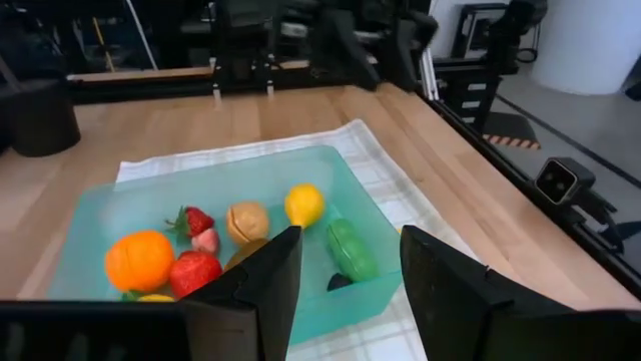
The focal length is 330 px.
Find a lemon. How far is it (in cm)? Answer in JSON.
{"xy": [303, 200], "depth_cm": 34.2}
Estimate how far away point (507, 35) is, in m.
0.73
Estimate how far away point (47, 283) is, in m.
0.30
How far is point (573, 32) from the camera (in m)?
2.66
